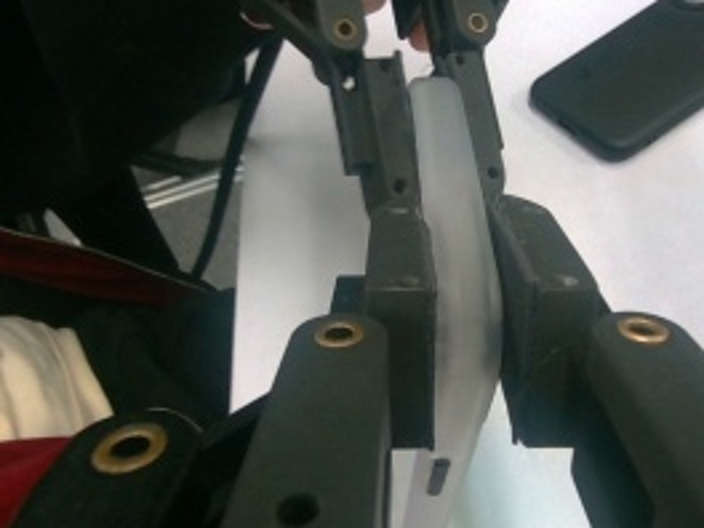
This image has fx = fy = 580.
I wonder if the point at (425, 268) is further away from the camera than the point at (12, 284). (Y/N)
N
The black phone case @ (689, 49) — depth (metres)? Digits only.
0.293
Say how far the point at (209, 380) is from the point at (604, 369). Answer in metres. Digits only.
0.293
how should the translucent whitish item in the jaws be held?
gently, by its sides, without over-squeezing
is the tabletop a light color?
yes, it's white
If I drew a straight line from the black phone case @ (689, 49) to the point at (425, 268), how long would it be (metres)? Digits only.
0.296
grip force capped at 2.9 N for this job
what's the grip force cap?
2.9 N
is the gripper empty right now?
no
